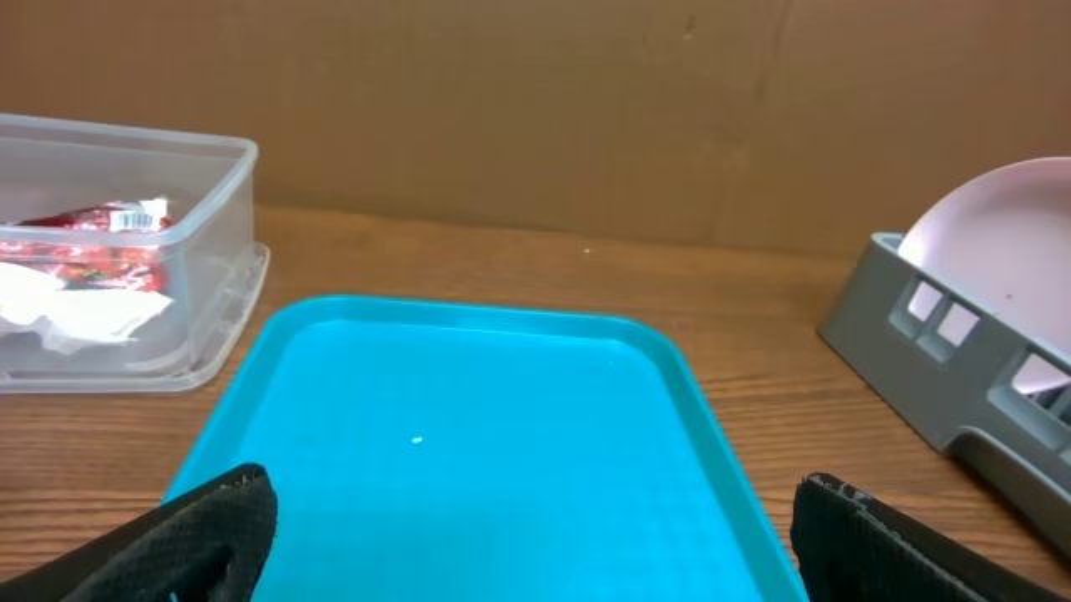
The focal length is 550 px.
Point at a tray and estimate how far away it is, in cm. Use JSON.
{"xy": [489, 443], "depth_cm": 32.8}
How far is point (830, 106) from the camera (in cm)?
59.1
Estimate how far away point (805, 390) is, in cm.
43.4
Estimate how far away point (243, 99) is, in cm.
51.3
